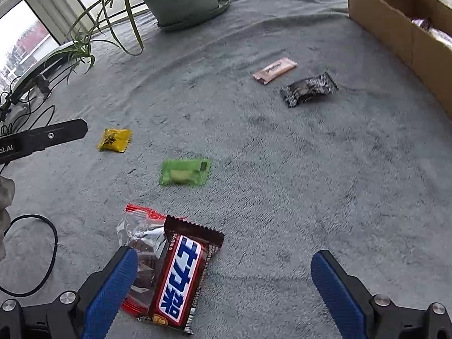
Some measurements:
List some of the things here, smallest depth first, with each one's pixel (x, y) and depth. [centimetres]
brown chocolate bar: [189, 248], 13.9 cm
clear plastic package: [141, 228], 15.4 cm
green candy: [195, 172], 18.6 cm
yellow candy: [117, 140], 23.3 cm

